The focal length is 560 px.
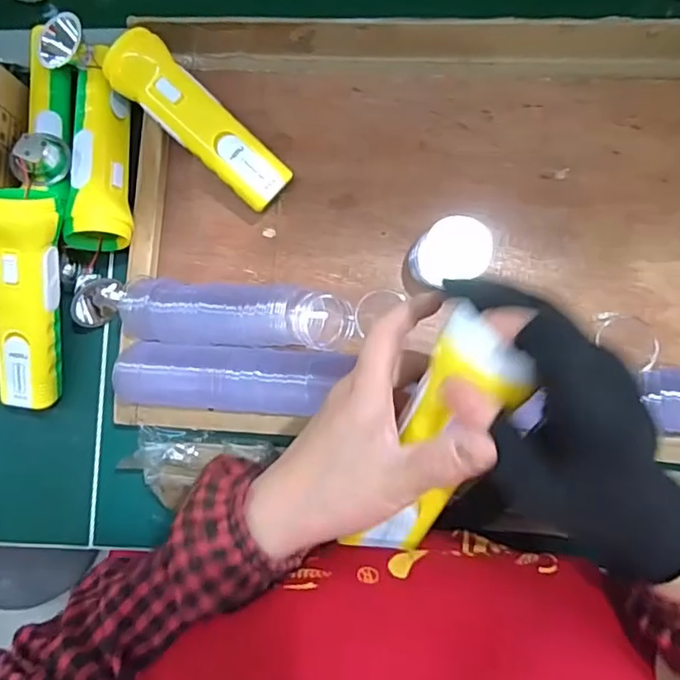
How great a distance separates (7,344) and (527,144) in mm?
438

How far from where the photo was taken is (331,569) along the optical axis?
0.290 m

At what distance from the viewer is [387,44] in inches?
16.70

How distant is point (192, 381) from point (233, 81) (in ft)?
0.836

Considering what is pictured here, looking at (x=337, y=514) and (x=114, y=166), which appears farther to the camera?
(x=114, y=166)

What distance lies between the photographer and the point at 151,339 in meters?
0.419

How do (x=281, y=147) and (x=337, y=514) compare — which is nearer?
(x=337, y=514)

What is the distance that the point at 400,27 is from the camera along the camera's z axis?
0.418 meters

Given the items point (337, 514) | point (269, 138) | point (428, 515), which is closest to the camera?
point (337, 514)

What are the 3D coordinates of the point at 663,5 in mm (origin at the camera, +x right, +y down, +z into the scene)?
(298, -313, 506)

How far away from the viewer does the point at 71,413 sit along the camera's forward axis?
0.449 meters

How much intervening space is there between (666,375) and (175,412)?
356 millimetres

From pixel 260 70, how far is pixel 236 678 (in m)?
0.425

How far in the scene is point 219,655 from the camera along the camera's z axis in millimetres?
254

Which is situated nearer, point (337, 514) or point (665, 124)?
point (337, 514)

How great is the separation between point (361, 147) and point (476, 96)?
10.4 centimetres

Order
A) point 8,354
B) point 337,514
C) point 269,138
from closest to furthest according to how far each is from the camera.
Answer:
1. point 337,514
2. point 8,354
3. point 269,138

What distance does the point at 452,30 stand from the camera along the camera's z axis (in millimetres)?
426

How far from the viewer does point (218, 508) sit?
11.45 inches

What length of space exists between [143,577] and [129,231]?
0.247 metres

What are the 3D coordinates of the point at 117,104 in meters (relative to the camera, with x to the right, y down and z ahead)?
(-0.180, -0.191, 0.414)

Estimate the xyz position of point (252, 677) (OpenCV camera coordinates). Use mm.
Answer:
(-36, 130, 235)

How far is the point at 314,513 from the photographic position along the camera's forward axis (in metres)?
0.279
